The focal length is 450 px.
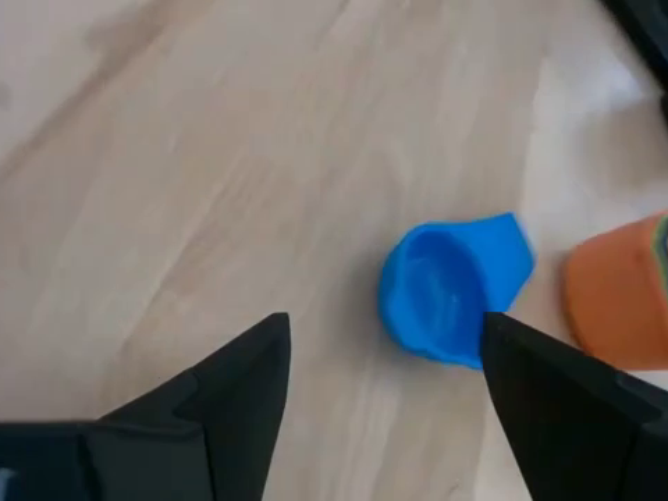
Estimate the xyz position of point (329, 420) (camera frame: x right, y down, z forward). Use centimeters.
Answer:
(-0.2, 5.6, 14.7)

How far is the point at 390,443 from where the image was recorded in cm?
15.7

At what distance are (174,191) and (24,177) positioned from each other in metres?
0.04

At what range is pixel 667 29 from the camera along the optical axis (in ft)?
1.62

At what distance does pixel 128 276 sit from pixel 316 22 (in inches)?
5.70

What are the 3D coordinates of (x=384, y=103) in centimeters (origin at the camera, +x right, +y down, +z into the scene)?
(2.4, -7.0, 21.5)

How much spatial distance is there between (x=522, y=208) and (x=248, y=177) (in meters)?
0.17

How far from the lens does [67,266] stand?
11.8cm

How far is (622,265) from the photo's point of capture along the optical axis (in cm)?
21.9

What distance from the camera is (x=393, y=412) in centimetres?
16.2

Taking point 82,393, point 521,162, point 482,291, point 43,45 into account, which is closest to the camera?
point 82,393

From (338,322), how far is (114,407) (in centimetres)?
7.6

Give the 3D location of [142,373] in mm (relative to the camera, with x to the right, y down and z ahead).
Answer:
(-51, 33, 120)

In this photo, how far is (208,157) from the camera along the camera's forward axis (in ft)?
0.50

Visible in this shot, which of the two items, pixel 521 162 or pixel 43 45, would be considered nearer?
pixel 43 45

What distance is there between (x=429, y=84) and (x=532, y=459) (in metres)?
0.21

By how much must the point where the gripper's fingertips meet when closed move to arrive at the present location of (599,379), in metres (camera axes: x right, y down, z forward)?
(0.029, 0.001, -0.040)

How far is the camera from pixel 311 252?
16.3 centimetres

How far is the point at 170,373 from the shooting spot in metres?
0.12

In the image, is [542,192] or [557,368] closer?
[557,368]

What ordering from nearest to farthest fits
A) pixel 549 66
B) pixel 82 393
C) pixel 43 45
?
pixel 82 393, pixel 43 45, pixel 549 66

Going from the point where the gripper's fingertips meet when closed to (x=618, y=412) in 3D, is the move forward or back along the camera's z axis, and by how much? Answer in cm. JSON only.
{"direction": "back", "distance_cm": 5.0}

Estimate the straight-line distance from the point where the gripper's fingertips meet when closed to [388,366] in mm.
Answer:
64

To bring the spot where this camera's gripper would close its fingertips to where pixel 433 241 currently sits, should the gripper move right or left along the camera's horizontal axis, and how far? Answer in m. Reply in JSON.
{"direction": "right", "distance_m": 0.027}

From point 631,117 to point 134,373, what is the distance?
18.81 inches

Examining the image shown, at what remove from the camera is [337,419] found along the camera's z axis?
149 millimetres

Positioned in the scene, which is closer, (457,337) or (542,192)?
(457,337)
